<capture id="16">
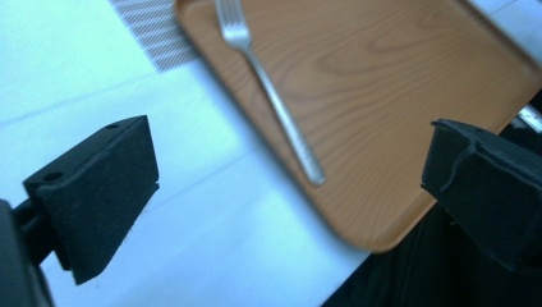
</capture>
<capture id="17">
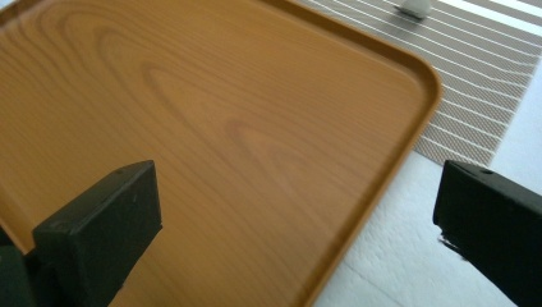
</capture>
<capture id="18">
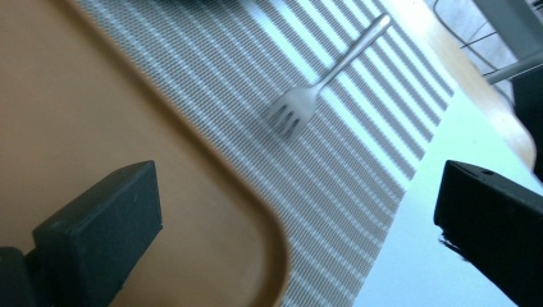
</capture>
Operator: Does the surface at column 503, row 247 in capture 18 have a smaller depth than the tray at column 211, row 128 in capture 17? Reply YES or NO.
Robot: YES
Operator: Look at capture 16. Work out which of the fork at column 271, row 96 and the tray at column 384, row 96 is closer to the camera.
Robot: the fork
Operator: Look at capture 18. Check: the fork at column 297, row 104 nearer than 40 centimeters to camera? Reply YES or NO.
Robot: YES
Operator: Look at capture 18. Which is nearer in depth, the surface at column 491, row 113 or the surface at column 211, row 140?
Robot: the surface at column 211, row 140
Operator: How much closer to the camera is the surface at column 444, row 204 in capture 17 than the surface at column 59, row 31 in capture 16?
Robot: 11.4 centimeters
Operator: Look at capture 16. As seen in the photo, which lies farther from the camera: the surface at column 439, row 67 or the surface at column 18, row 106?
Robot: the surface at column 439, row 67
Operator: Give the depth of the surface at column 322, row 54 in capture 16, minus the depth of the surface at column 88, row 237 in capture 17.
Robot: 20.3 centimeters
